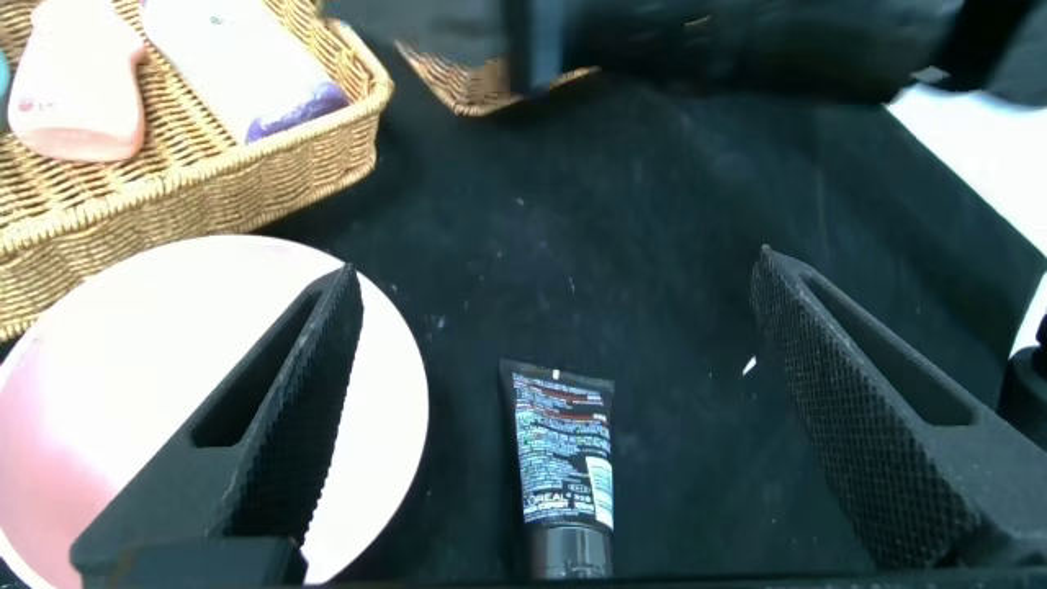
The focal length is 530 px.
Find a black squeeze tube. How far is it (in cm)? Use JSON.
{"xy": [558, 467], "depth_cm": 27.2}
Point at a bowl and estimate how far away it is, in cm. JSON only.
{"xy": [144, 364], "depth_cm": 23.4}
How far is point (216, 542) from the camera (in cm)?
6.1
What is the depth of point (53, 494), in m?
0.191
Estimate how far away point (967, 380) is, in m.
0.466
